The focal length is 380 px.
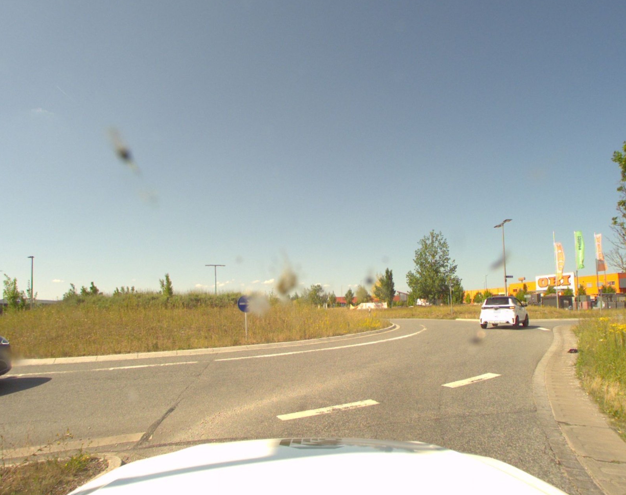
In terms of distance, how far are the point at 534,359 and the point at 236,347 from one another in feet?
25.1

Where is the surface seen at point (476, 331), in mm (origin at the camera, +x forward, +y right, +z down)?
(15397, 6689, 3447)

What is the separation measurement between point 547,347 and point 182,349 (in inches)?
392

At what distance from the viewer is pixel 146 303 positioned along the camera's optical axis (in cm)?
1731

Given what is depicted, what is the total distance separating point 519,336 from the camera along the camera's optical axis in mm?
13035

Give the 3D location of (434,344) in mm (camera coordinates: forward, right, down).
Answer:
(11250, 3642, 2904)

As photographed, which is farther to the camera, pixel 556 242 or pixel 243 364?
pixel 556 242

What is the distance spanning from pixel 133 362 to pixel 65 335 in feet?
17.8

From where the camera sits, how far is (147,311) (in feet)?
51.8

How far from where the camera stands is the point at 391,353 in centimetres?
959

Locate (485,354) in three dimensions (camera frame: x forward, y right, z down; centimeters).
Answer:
(888, 409, 254)

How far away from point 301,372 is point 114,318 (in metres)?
10.1

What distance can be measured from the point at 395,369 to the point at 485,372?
1.63 m

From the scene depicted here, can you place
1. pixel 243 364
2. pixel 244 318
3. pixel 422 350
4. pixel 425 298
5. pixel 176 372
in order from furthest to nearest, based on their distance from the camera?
pixel 425 298 > pixel 244 318 > pixel 422 350 > pixel 243 364 > pixel 176 372

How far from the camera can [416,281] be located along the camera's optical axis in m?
50.3

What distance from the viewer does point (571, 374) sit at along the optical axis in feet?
21.8

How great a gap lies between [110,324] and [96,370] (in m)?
6.05

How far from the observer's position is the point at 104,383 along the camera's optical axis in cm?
677

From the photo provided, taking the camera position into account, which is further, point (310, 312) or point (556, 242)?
point (556, 242)

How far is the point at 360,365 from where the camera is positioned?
7.92 metres

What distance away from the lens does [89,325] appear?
13.7m

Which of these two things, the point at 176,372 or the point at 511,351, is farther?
the point at 511,351

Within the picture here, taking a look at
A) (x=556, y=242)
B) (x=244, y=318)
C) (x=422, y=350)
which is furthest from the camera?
(x=556, y=242)
